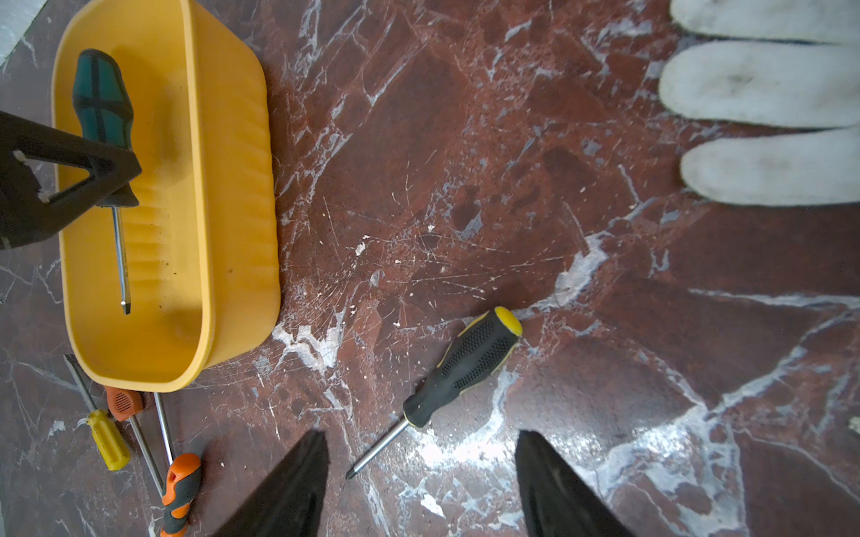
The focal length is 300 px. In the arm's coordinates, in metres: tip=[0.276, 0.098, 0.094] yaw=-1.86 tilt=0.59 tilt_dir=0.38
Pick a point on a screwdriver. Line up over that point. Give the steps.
Screwdriver: at (482, 345)
Spot straight below the gripper: (470, 374)
Gap right in the image ≈ 0.006 m
Gap up in the image ≈ 0.015 m
Image right, in the arm's axes = (cos(yaw), sin(yaw)) = (cos(-1.86), sin(-1.86)) = (-0.285, -0.958)
Image up, in the arm's axes = (-sin(yaw), cos(yaw)) = (0.958, -0.285)
Move = gap right × image right + gap up × image up = 0.006 × (-0.285, -0.958) + 0.015 × (0.958, -0.285) = (0.013, -0.010) m
New position = tip + move = (0.276, 0.098) + (0.013, -0.010) = (0.289, 0.088) m
Length of the move = √(0.013² + (-0.010)²) = 0.016 m
Already lined up (within 0.02 m)? 0.016 < 0.02, so yes
